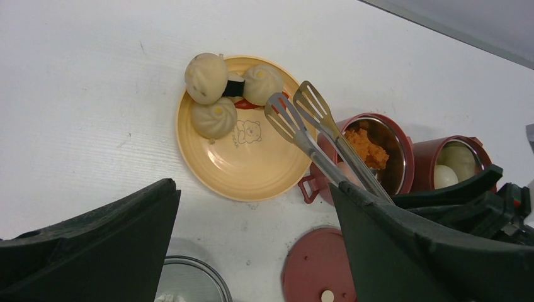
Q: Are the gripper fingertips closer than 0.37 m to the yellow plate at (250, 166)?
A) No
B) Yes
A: B
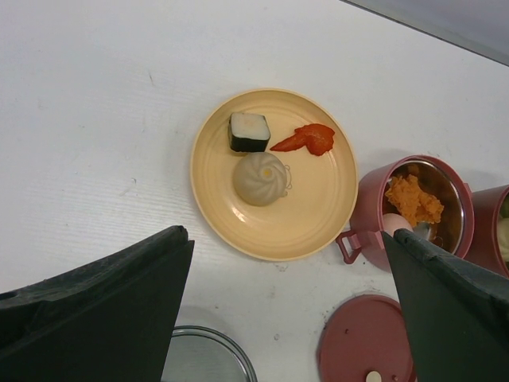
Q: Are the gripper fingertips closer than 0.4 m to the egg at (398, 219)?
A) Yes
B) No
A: A
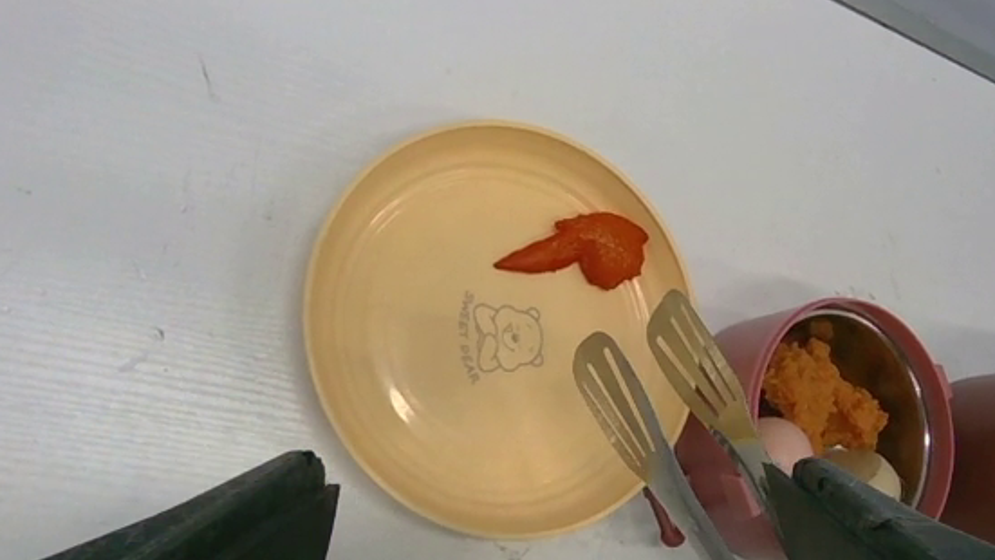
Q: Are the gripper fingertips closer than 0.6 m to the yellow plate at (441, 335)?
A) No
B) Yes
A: B
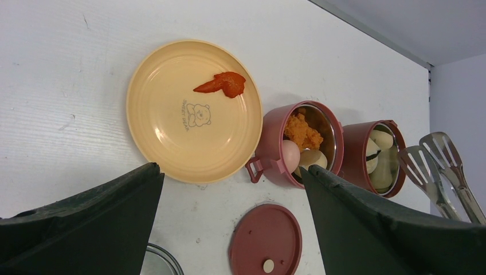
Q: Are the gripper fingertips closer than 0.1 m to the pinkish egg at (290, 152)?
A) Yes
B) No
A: B
